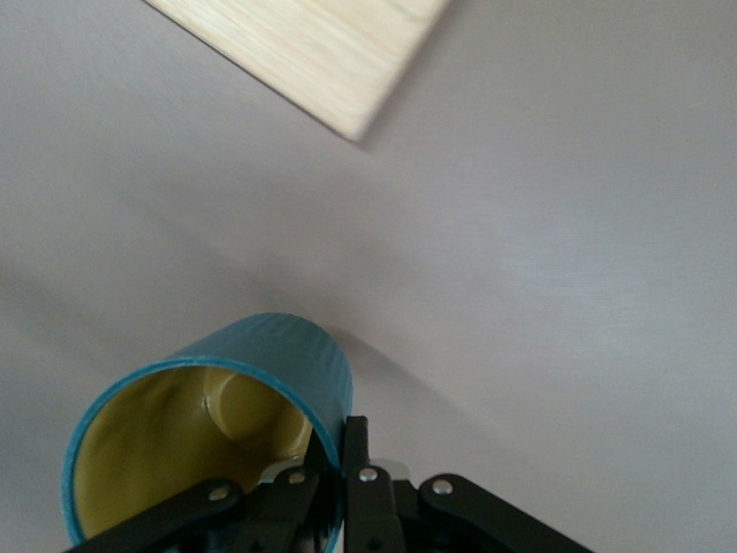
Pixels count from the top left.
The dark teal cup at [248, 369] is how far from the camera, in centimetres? 12.5
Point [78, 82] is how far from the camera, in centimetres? 23.6
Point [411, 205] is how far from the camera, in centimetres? 23.5
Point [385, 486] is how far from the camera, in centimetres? 11.2
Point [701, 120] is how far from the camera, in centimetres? 22.1
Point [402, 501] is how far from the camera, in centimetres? 11.3
